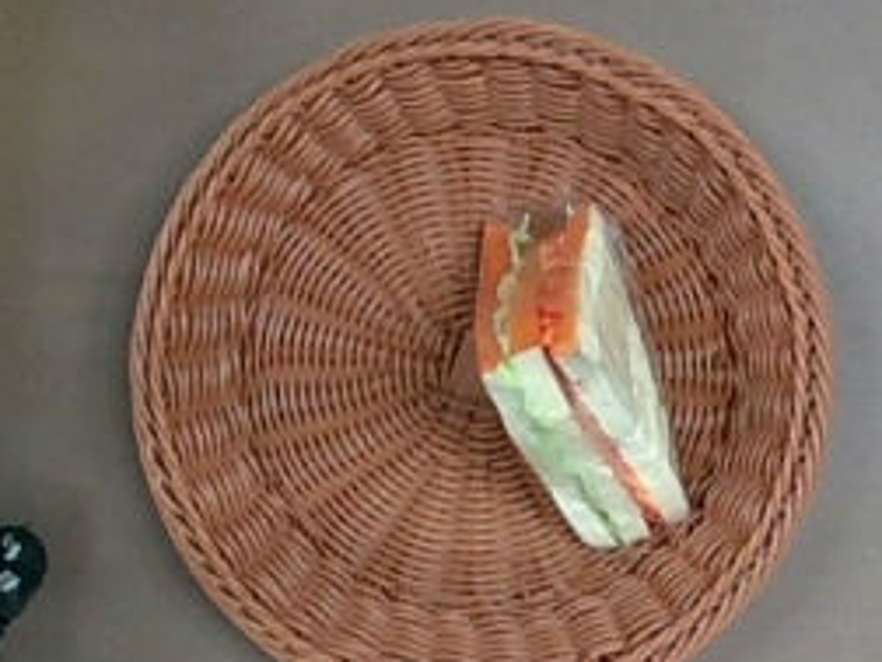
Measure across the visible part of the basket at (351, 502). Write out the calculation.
Physical span ≈ 29.2 cm
Edges: (131, 373), (831, 373)
Span in pixels = 831 − 131 = 700 px
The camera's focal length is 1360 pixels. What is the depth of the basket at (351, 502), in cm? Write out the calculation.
Depth = focal length × physical span ÷ span in pixels = 1360 × 29.2 ÷ 700 = 56.7 cm
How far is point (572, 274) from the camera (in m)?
0.523
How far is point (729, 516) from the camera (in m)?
0.584
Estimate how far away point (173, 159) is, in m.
0.615
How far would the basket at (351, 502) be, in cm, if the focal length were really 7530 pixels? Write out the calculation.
Depth = focal length × physical span ÷ span in pixels = 7530 × 29.2 ÷ 700 = 314.1 cm
